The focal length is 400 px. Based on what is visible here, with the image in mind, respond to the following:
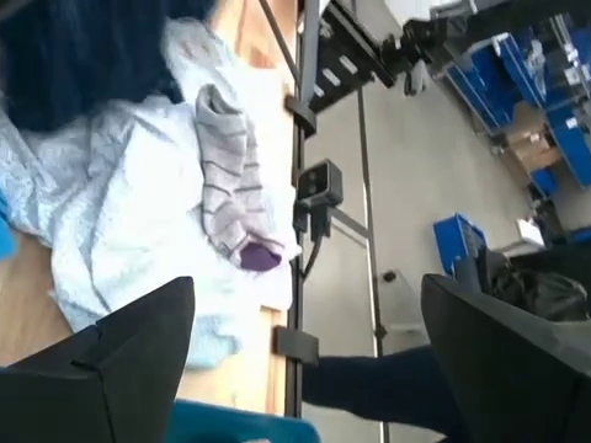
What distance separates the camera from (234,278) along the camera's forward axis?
12.17 inches

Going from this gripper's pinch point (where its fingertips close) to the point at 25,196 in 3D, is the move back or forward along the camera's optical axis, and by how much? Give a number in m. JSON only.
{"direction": "forward", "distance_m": 0.117}

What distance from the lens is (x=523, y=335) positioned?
72 millimetres

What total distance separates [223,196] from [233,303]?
87mm

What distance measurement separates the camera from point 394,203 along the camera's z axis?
8.994 ft

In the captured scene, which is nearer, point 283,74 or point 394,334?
point 283,74

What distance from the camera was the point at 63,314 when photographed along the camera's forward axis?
0.24 meters

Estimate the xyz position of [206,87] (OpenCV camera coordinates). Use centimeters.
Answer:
(-7.3, -10.9, 32.4)

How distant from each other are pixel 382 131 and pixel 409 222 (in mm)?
734

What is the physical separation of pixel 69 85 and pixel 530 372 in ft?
0.83

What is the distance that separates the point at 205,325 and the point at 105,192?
112 millimetres

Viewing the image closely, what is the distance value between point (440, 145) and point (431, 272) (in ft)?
5.54

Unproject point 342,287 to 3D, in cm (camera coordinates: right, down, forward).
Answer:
(22.9, 32.1, 196.1)

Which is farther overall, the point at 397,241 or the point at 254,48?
the point at 397,241

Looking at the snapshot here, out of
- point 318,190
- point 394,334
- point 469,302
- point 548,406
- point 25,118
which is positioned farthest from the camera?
point 394,334

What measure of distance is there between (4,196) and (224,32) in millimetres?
343

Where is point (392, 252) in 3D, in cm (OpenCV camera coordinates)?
(58.9, 19.3, 247.7)

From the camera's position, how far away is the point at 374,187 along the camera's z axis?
2.62 meters

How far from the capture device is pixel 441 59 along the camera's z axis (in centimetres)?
77.6

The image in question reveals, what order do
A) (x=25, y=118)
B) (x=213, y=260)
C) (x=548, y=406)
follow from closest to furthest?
(x=548, y=406), (x=25, y=118), (x=213, y=260)

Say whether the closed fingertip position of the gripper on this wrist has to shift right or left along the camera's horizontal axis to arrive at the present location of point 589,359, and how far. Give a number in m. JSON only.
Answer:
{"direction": "right", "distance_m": 0.041}

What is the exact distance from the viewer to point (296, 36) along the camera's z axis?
60.5 centimetres

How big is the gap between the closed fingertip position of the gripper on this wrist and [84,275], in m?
0.18

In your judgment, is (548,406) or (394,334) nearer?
(548,406)

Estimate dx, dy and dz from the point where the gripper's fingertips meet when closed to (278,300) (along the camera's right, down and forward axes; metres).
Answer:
(-0.021, 0.053, 0.261)

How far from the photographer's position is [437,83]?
4.73 metres

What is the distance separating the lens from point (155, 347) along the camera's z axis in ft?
0.26
